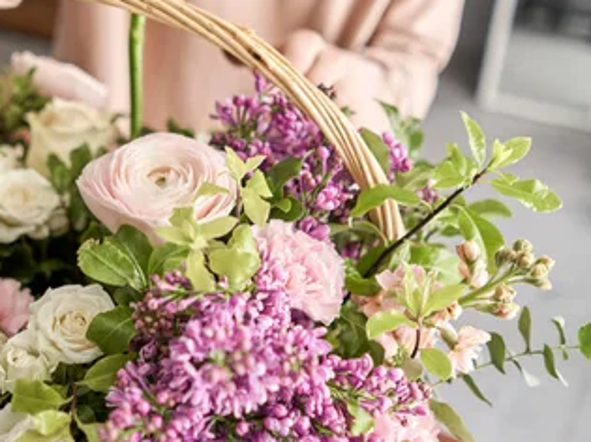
The range from the camera to the pink ranunculus flower at (x=156, y=182) is 57 centimetres.
The depth of the pink carnation at (x=304, y=268) is 53 centimetres.
Given the spot at pixel (x=520, y=270) and the spot at pixel (x=408, y=0), the farther one from the lens is the spot at pixel (x=408, y=0).
Between the pink carnation at (x=304, y=268) and the pink ranunculus flower at (x=156, y=182), the distance is 9 centimetres.
